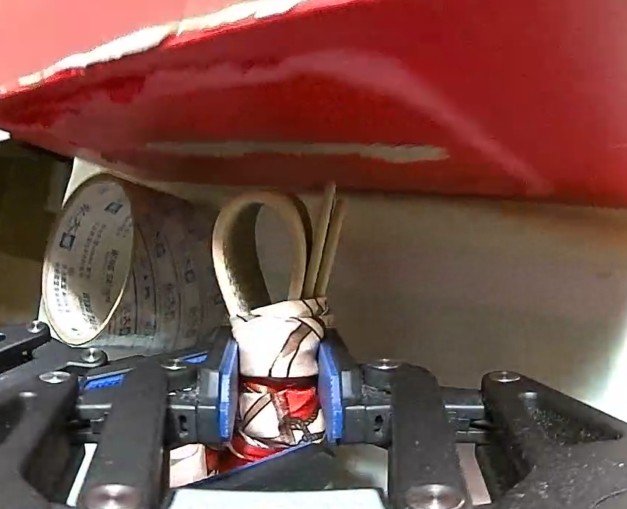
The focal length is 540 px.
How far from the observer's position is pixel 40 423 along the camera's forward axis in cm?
7.2

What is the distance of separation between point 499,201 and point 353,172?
0.05m

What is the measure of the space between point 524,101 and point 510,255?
86mm

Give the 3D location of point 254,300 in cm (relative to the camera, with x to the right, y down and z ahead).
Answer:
(-1.5, 1.2, 13.7)

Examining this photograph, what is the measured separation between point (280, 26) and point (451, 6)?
0.107ft

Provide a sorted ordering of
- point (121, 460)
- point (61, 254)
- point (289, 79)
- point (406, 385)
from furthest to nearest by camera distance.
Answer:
point (61, 254), point (289, 79), point (406, 385), point (121, 460)

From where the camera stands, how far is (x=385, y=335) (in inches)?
8.21

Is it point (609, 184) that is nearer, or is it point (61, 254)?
point (609, 184)

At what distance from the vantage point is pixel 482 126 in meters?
0.13

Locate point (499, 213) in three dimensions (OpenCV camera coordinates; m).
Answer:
(0.066, -0.014, 0.188)

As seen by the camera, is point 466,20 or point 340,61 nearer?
point 466,20

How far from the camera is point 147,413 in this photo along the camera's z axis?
3.11 inches

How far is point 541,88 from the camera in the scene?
0.10 meters

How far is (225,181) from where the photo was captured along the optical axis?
26.2 centimetres

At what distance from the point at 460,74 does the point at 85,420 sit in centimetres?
9.5

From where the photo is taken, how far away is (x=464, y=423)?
0.299 feet

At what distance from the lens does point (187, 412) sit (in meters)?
0.09

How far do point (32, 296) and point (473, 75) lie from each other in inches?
84.39

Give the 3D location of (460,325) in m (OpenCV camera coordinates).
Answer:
(0.052, 0.026, 0.190)

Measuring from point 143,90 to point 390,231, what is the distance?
11.2 cm

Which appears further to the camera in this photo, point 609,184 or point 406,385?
point 609,184

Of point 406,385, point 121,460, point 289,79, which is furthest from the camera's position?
point 289,79

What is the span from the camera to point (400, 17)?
0.08 m
